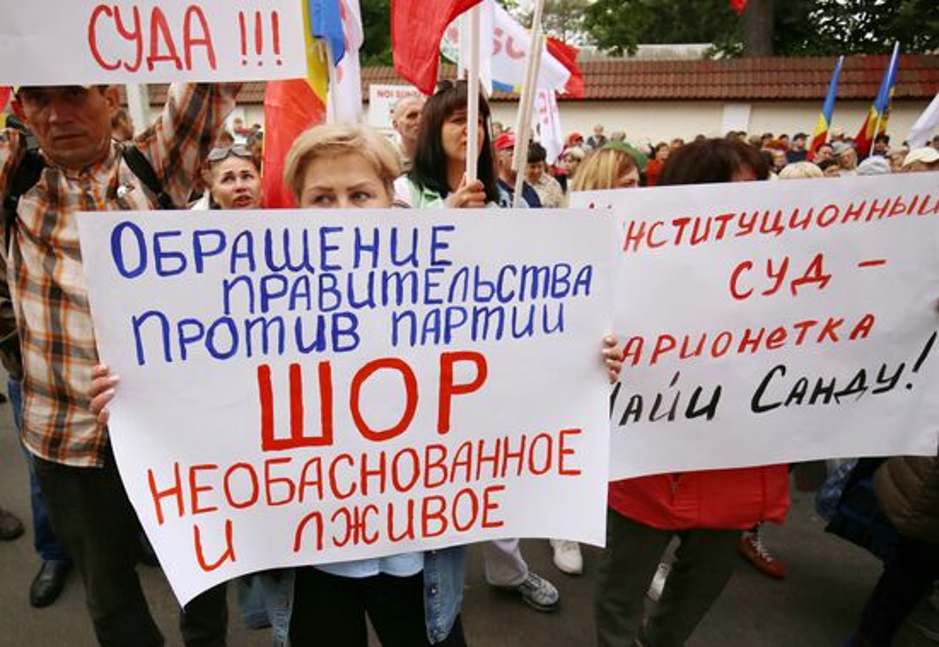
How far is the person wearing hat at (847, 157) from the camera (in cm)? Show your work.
Endpoints: (845, 142), (848, 174)
Real size ≈ 31.4 cm
Apparent size = sqrt((848 - 845)^2 + (174 - 142)^2) = 32 px
Focal length ≈ 640 px
Depth = focal length * real size / apparent size = 640 * 31.4 / 32 = 628.0 cm
